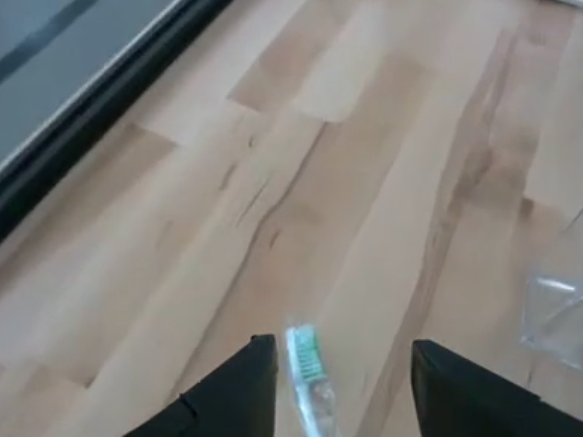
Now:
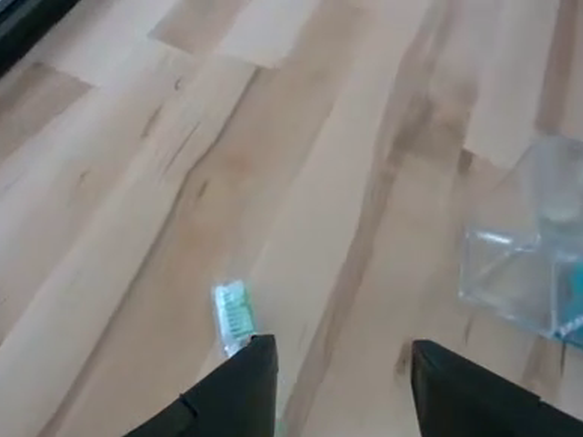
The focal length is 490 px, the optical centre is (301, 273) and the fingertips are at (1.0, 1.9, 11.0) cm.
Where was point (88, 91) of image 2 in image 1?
[173, 149]
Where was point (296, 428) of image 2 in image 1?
out of view
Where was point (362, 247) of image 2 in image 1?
[425, 294]
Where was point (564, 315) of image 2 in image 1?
out of view
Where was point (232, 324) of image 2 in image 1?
[303, 365]
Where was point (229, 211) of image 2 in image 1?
[299, 258]
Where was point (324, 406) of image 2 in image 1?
out of view
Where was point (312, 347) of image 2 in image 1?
[376, 390]
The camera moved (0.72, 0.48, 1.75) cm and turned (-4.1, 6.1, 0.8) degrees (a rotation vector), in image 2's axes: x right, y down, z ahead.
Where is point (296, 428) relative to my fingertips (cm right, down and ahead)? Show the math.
In image 1: out of view, so can't triangulate
Estimated depth: about 22.8 cm
Right of the camera = (x - centre x) * depth / focal length = (296 - 301) * 22.8 / 490 = -0.2 cm
Down from the camera = (y - centre y) * depth / focal length = (428 - 273) * 22.8 / 490 = 7.2 cm
From the fingertips = (right, down, depth) - fingertips = (-0.2, 7.2, 22.8) - (1.0, 1.9, 11.0) = (-1.2, 5.3, 11.8) cm
Between the fingers? no
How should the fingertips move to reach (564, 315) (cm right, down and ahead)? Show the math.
In image 1: out of view, so can't triangulate
Estimated depth: about 26.8 cm
Right of the camera: about 14.5 cm
Down from the camera: about 2.4 cm
From the fingertips = (right, down, depth) - fingertips = (14.5, 2.4, 26.8) - (1.0, 1.9, 11.0) = (13.5, 0.5, 15.8) cm
Between the fingers? no
